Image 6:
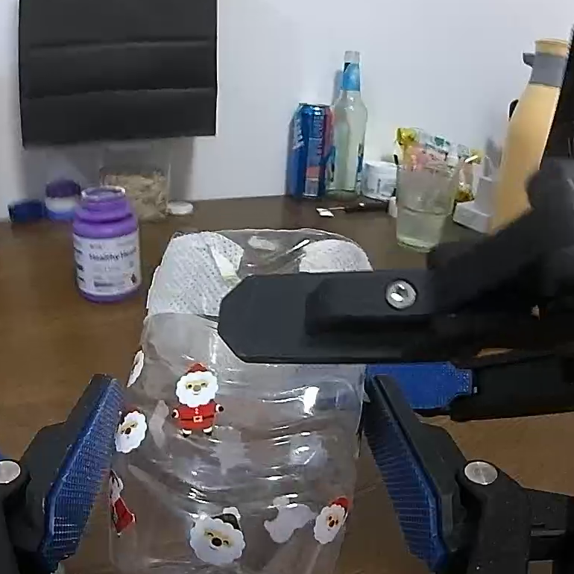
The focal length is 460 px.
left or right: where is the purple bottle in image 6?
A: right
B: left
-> B
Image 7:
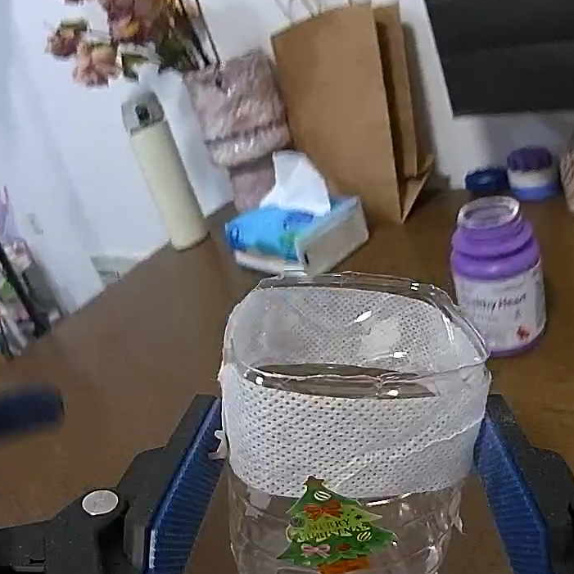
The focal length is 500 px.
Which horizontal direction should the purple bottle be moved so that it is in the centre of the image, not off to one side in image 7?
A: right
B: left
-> B
